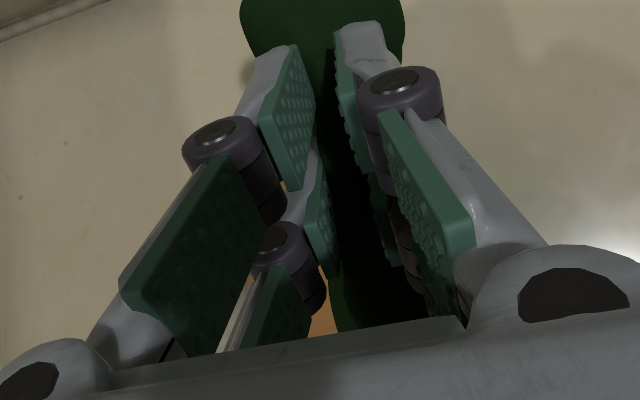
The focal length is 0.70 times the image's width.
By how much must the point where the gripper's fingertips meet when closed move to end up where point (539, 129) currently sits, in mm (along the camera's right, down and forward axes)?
(102, -18, 92)

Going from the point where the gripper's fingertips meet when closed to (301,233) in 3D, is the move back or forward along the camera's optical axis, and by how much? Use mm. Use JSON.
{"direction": "back", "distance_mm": 20}

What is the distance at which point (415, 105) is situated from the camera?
0.078 m

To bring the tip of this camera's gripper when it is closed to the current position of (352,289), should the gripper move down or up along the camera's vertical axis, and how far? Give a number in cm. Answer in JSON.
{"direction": "down", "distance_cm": 4.0}

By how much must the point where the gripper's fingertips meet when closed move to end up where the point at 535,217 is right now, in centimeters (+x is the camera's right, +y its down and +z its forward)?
(9.8, 2.5, 8.8)

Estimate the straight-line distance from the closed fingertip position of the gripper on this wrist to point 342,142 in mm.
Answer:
1

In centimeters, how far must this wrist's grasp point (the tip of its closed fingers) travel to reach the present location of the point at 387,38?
5.4

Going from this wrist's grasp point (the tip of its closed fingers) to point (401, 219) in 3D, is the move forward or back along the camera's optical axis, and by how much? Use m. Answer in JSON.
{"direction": "back", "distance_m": 0.029}

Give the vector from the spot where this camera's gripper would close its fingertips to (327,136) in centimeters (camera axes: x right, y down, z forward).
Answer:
(-0.3, -0.1, 0.0)

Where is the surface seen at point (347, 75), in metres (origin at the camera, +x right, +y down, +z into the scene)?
(0.006, -0.027, 0.097)

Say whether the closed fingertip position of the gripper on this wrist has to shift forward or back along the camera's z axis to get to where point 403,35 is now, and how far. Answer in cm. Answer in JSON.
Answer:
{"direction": "forward", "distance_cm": 4.0}

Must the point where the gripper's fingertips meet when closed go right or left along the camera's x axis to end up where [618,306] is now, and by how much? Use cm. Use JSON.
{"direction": "right", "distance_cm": 1.8}

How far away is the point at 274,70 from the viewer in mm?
112

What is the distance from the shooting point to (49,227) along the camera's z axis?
0.931ft

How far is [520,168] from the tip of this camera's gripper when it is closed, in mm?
130

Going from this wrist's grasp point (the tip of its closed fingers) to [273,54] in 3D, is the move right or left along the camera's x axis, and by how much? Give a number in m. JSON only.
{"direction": "left", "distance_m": 0.018}

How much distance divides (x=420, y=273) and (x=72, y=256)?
0.840 feet

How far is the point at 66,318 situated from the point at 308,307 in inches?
8.85

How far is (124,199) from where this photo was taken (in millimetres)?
273

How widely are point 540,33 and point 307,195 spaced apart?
0.576ft
